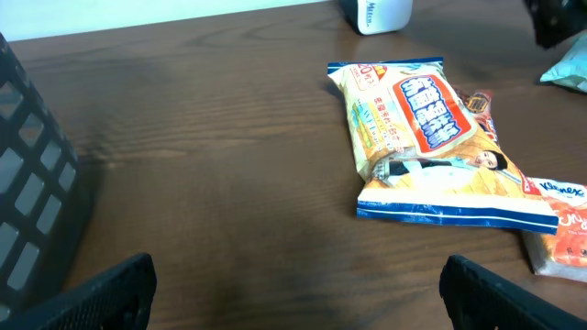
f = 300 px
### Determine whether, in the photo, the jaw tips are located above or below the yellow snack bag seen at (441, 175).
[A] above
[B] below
B

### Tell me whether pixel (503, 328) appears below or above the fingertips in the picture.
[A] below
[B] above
A

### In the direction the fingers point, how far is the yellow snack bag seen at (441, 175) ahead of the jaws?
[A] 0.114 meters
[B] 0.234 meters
A

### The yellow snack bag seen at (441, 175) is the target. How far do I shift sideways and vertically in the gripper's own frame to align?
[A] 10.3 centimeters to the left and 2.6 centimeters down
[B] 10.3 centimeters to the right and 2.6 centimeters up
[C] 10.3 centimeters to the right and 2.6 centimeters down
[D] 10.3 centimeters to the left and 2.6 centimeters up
C

